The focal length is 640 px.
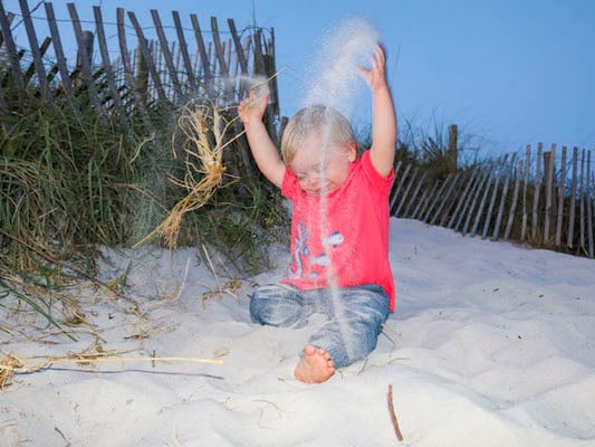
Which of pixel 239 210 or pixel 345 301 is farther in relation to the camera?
pixel 239 210

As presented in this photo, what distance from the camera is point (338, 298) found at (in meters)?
2.52

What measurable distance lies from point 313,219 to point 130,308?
2.90 feet

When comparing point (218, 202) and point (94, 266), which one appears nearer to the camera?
point (94, 266)

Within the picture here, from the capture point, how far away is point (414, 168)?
7512 mm

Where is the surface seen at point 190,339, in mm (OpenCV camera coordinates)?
(-410, 442, 2453)

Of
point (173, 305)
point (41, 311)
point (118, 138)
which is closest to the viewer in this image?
point (41, 311)

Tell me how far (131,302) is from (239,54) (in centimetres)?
185

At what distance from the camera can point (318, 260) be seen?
2640 mm

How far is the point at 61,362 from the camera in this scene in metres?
2.10

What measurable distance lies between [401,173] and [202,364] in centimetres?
561

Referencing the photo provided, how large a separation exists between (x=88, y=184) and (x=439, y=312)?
1.76m

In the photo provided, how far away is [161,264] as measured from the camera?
334 centimetres

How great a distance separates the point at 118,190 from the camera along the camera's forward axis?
331 cm

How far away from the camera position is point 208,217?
11.5ft

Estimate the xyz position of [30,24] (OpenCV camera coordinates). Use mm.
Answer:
(-1592, -1189, 3816)

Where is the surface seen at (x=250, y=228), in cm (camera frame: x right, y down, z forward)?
(-27, 3, 364)

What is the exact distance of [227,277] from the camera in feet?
11.1

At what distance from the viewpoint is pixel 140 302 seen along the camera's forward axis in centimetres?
288

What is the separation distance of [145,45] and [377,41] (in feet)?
7.33

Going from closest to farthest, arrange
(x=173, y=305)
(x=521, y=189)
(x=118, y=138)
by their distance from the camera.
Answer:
(x=173, y=305), (x=118, y=138), (x=521, y=189)

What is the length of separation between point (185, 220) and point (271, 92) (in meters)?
1.16

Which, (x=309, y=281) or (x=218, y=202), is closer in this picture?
(x=309, y=281)
